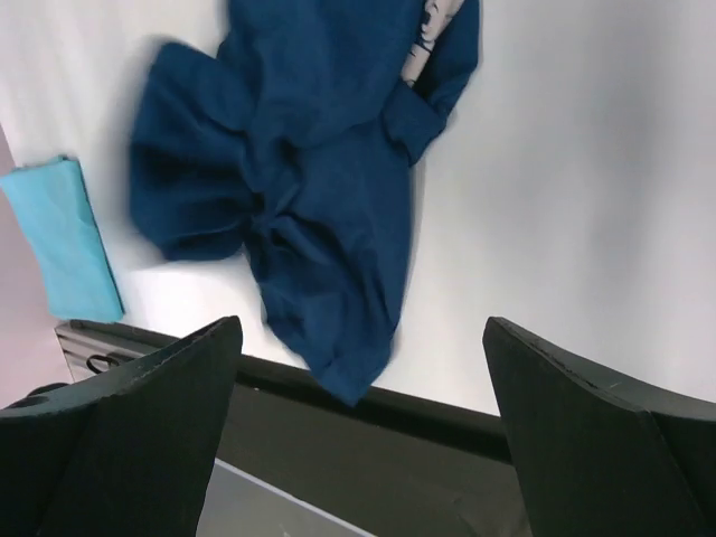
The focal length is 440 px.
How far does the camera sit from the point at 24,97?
0.567 m

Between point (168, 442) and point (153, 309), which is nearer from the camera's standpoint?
point (168, 442)

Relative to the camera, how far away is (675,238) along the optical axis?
0.664ft

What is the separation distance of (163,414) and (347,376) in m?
0.258

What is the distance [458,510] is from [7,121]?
2.527 feet

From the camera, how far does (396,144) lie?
0.849 feet

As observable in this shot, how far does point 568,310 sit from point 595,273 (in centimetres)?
2.6

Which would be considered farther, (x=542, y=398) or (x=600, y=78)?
(x=600, y=78)

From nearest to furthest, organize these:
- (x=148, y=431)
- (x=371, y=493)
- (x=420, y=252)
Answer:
(x=148, y=431) → (x=420, y=252) → (x=371, y=493)

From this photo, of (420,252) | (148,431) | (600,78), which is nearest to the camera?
(148,431)

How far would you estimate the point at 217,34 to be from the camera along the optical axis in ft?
1.078

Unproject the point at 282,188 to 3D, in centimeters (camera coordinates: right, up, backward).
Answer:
(-6.0, 6.2, -32.8)

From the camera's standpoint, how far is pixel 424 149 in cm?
25.6

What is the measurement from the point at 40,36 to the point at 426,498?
0.628 meters

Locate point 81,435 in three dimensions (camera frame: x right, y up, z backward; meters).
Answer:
(-0.046, -0.027, -0.070)

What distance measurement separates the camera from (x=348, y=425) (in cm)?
38.9

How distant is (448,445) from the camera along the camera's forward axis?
325 mm

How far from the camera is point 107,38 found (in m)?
0.415

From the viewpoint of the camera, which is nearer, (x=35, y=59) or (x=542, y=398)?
(x=542, y=398)

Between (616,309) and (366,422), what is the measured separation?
223 millimetres

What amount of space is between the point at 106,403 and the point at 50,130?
62.7 centimetres

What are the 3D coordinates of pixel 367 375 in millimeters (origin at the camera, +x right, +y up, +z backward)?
(3, -80, -337)

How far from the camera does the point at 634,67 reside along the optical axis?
0.623ft
